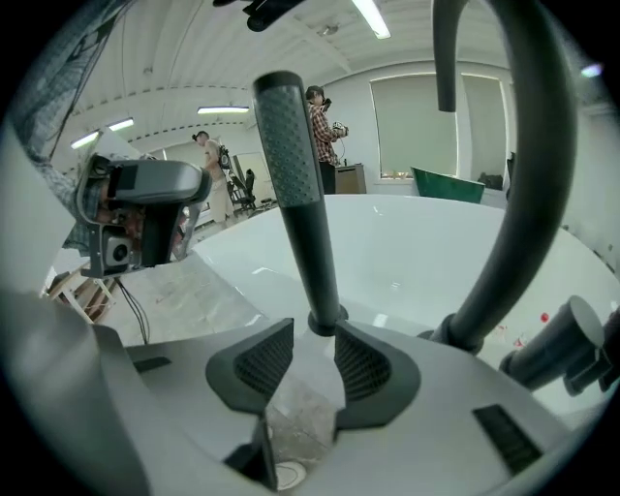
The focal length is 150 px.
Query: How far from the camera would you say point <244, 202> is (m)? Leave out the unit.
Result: 3.832
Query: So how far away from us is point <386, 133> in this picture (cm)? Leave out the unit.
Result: 264.3
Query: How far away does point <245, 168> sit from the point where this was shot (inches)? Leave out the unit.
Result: 163.7
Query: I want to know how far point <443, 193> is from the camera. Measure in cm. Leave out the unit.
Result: 197.1
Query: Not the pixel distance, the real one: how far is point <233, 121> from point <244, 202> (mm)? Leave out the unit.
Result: 3015
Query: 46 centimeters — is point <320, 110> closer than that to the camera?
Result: No
